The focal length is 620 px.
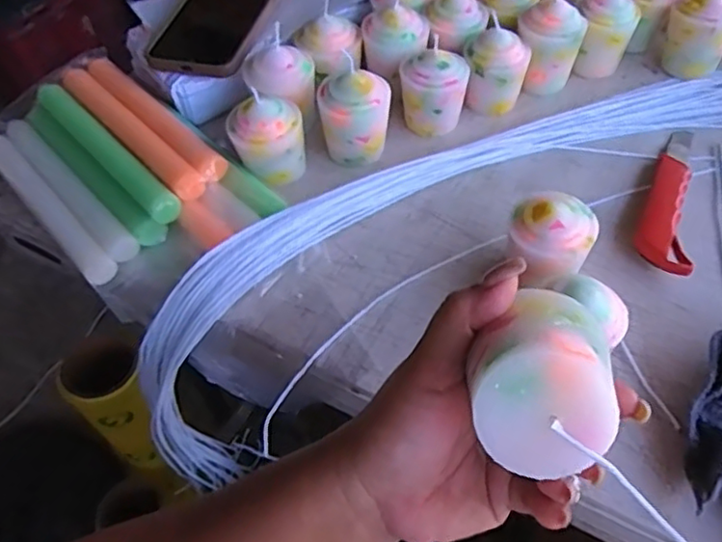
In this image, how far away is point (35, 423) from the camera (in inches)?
48.55

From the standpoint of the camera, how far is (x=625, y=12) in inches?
21.07

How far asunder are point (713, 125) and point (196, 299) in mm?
463

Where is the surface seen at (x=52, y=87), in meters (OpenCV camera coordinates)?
(-0.262, -0.157, 0.548)

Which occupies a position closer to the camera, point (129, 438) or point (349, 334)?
point (349, 334)

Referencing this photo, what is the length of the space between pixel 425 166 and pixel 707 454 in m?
0.284

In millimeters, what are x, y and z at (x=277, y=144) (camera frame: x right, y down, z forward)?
(-63, -96, 476)

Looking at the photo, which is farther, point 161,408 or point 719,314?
point 161,408

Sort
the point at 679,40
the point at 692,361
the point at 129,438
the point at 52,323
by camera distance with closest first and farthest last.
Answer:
the point at 692,361, the point at 679,40, the point at 129,438, the point at 52,323

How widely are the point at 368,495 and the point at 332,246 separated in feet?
0.795

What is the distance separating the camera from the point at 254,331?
44.0cm

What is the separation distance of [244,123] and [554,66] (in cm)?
27.7

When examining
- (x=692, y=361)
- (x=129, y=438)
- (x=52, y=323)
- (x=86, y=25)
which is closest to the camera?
(x=692, y=361)

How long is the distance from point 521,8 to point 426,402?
1.398 feet

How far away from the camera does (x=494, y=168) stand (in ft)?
1.700

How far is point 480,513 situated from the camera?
0.876ft

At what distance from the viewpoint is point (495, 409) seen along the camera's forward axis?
21.0 centimetres

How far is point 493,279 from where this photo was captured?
0.239m

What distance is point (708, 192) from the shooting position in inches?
19.23

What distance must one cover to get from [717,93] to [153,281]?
0.518 meters

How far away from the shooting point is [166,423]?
49.9 cm

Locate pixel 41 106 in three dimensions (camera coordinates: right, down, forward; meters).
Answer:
(-0.270, -0.140, 0.546)

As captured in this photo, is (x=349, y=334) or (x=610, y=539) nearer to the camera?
(x=610, y=539)
